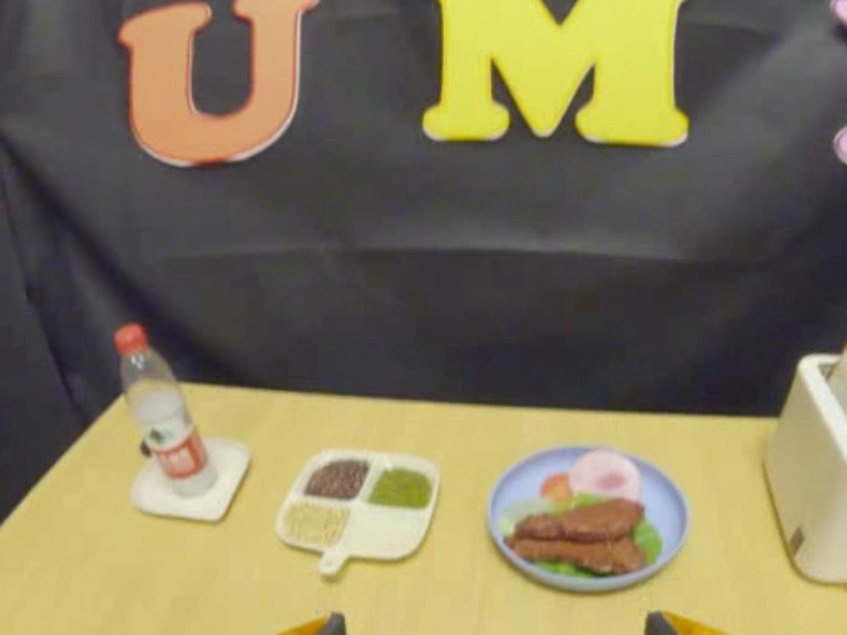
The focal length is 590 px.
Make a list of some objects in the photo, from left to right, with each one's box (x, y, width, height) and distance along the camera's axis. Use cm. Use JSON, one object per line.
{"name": "clear plastic bottle", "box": [113, 323, 104, 173], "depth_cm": 49.6}
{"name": "white divided sauce dish", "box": [276, 449, 164, 128], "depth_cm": 53.8}
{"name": "blue plate", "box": [487, 445, 201, 148], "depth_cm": 57.7}
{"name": "brown cooked meat", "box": [513, 498, 131, 44], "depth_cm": 53.9}

